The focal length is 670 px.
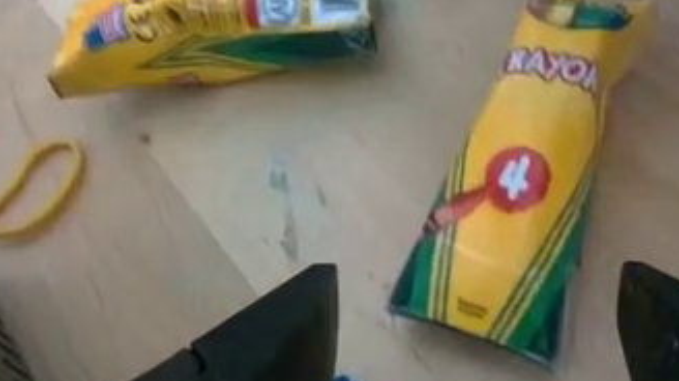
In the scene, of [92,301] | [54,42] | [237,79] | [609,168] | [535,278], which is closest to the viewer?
[535,278]

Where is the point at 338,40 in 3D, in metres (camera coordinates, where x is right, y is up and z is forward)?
(0.000, 0.042, 0.188)

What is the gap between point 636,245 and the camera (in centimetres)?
15.2

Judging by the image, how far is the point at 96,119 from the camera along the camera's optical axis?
221 millimetres

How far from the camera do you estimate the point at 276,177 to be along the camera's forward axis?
0.190 metres

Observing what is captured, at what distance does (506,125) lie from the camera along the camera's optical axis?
149 mm

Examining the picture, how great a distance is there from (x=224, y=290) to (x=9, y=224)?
7.7 centimetres

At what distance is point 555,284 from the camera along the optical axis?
139 millimetres

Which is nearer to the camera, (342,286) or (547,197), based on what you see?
(547,197)

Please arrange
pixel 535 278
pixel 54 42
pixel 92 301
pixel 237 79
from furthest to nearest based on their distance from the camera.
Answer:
pixel 54 42
pixel 237 79
pixel 92 301
pixel 535 278

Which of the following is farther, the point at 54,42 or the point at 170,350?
the point at 54,42

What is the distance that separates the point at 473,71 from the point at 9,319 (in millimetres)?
146

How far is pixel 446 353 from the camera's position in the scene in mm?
153

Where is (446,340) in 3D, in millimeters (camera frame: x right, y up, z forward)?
(25, -35, 155)

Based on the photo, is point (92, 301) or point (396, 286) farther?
point (92, 301)

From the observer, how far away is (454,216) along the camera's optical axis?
14.8 centimetres

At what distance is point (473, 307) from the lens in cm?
13.9

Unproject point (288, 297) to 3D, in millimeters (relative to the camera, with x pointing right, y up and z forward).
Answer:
(-7, -14, 92)

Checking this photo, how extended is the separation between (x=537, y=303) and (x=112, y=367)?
0.108 metres

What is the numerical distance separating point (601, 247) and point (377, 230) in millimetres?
56

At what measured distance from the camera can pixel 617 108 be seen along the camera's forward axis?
0.170 metres

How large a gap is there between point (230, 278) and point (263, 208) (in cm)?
2.1

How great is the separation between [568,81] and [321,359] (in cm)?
9.0
